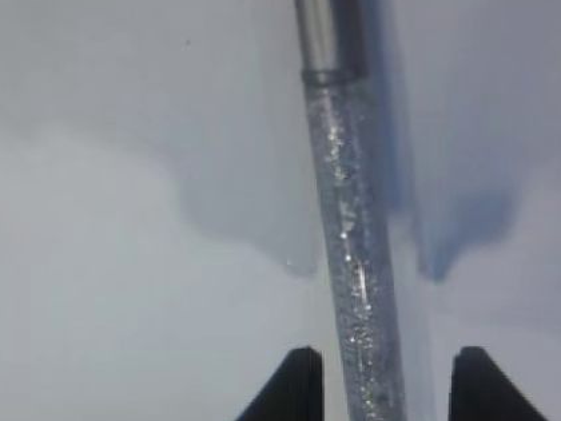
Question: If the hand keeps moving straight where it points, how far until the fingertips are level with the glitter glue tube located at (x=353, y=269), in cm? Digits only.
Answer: 2.8

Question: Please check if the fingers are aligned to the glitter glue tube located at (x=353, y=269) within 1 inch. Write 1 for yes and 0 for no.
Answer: 1

